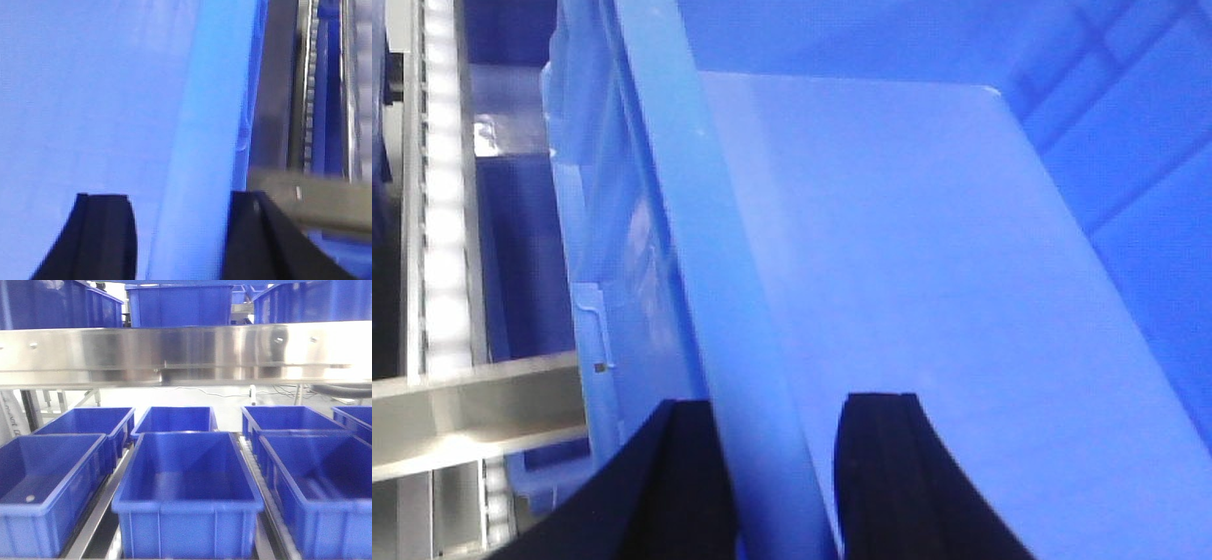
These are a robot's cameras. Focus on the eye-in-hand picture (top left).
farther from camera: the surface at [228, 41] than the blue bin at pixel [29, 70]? No.
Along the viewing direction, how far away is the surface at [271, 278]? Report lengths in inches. 4in.
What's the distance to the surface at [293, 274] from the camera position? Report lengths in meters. 0.08m.
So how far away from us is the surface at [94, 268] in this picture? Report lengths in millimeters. 88mm.
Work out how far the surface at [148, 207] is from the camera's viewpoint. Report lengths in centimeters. 35cm.
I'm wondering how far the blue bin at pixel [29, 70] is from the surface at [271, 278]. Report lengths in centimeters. 26cm.
